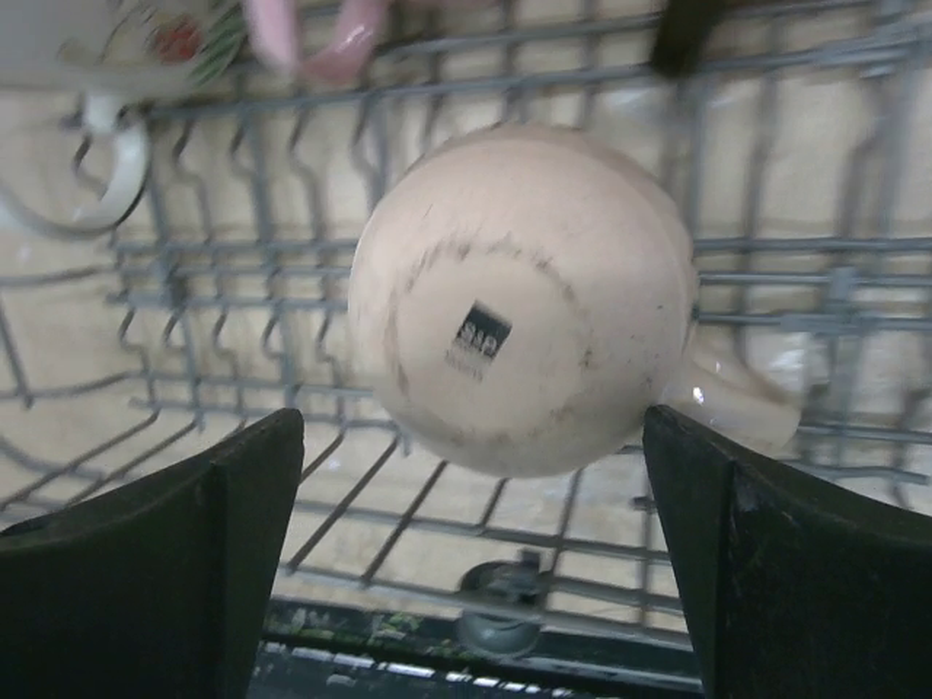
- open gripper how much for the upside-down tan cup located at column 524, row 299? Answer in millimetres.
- 84 millimetres
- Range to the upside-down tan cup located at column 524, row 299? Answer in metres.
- 0.127 metres
